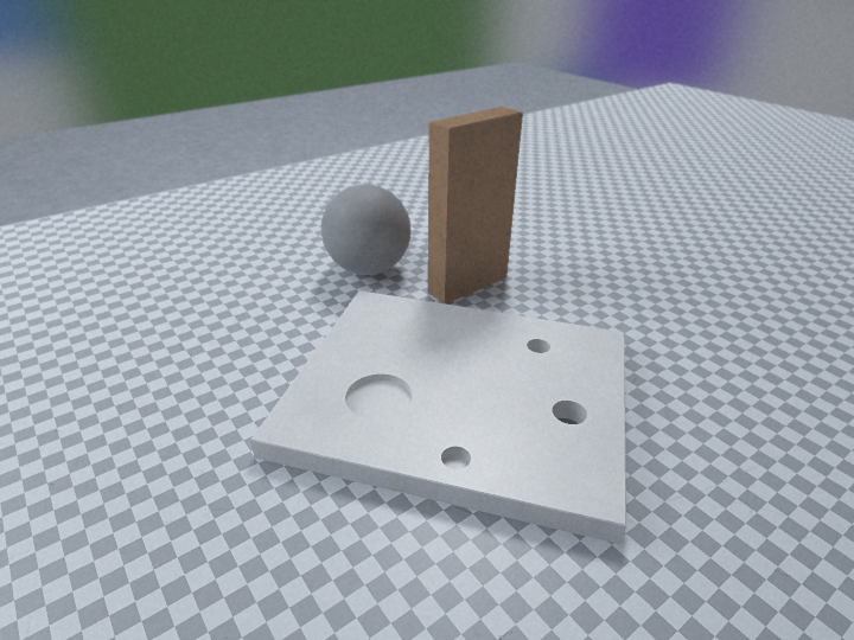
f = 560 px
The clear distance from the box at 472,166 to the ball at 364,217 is 2.2 centimetres.
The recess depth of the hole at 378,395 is 0.4 centimetres.
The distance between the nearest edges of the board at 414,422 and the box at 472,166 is 1.5 centimetres.
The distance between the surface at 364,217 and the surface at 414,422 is 14.4 centimetres.
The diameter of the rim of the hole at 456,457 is 1.2 centimetres.
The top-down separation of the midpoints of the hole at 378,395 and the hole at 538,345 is 9.0 centimetres.
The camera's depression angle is 35 deg.
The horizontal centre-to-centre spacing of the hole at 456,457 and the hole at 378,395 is 5.1 centimetres.
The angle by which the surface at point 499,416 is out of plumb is 90 deg.
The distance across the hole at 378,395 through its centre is 3.1 centimetres.
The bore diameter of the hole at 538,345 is 1.2 centimetres.
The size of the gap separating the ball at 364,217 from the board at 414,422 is 2.0 centimetres.
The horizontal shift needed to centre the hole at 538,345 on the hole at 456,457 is 9.0 centimetres.
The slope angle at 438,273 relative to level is 90 deg.
